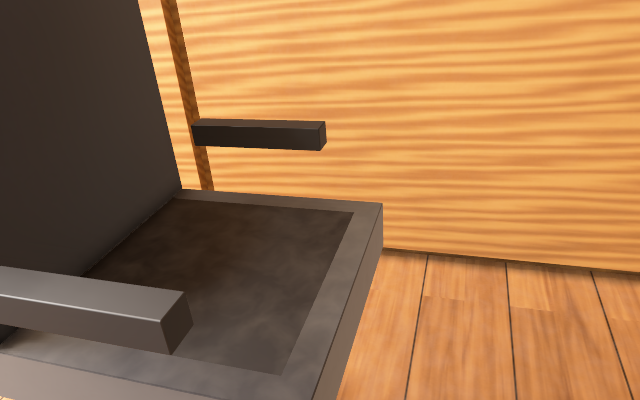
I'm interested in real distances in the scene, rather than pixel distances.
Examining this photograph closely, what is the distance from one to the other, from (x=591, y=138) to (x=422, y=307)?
627 mm

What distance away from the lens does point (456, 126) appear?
129.6cm

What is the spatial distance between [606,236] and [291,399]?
1.185 m

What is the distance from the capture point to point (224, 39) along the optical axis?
136.6 cm

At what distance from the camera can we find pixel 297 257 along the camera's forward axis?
27.61 inches

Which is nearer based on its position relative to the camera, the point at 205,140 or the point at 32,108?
the point at 32,108

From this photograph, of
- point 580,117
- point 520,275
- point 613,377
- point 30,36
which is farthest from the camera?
point 520,275

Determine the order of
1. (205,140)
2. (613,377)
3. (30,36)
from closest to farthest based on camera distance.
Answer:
(30,36), (205,140), (613,377)

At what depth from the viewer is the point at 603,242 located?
1.333m

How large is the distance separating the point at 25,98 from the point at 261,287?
383 mm

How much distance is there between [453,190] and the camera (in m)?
1.387

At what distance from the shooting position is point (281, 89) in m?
1.390

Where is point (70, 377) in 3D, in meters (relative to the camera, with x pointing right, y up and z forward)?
(-0.291, -0.207, 0.552)

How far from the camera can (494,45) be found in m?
1.174

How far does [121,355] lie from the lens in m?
0.553

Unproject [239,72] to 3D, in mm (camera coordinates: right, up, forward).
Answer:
(-238, 377, 1402)

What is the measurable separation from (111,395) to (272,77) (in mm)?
1022

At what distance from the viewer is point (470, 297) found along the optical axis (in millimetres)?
1366

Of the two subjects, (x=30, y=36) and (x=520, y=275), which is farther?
(x=520, y=275)

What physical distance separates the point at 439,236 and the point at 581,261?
15.97 inches

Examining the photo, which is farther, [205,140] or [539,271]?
[539,271]

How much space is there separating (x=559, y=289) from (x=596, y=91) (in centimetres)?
56.4

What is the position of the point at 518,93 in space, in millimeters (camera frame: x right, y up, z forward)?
(507, 272, 1211)
